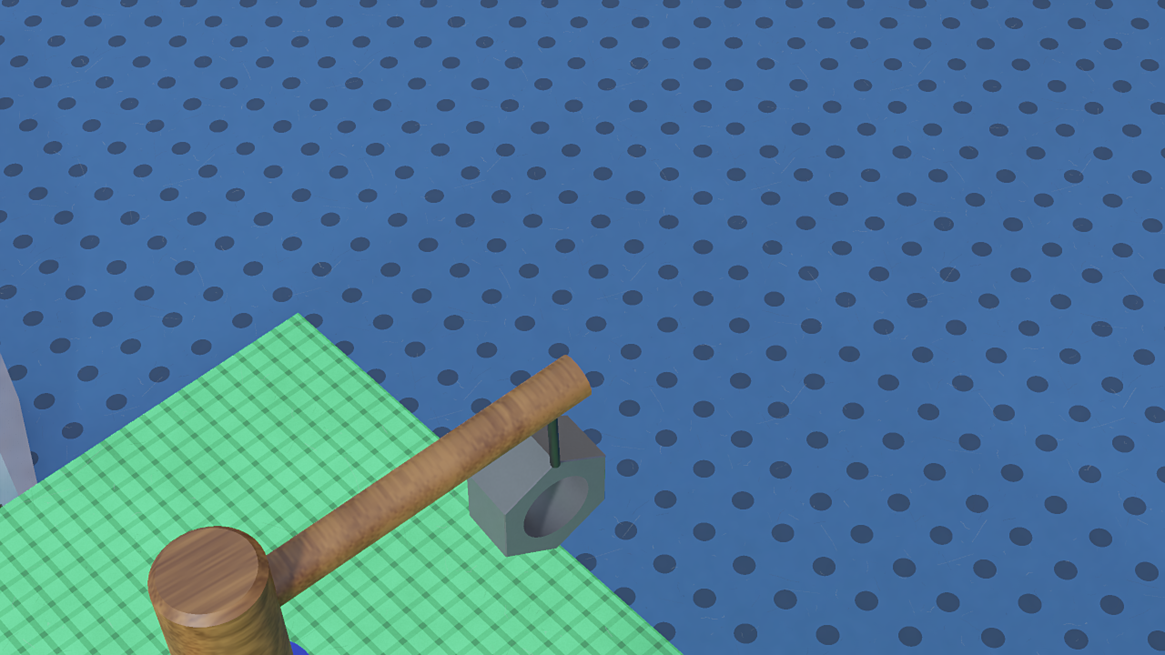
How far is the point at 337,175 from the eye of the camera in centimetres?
221.4

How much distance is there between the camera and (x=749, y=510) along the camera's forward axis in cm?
188.5

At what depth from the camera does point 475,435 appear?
0.447m

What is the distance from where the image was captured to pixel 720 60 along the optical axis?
2.326m

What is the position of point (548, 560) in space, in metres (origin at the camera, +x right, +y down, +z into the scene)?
(-0.018, 0.125, 1.022)

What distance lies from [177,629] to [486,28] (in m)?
2.011

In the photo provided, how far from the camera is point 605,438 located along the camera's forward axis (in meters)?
1.950

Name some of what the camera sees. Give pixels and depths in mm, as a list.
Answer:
- nut (525,478): 481 mm

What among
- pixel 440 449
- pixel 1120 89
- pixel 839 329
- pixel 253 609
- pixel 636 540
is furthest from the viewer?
pixel 1120 89

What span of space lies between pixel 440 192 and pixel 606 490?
46.7 centimetres

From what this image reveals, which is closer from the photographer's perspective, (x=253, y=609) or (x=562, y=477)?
(x=253, y=609)

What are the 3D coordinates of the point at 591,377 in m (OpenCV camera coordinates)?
(0.009, 0.052, 2.003)

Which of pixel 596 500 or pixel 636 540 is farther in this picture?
pixel 636 540

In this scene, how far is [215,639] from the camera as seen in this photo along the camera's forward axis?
41.6 centimetres

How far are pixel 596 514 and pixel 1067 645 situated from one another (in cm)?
46.5

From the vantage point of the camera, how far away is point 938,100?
2.267 metres

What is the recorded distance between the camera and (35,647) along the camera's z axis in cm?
99.6

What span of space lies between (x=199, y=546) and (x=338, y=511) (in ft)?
0.110
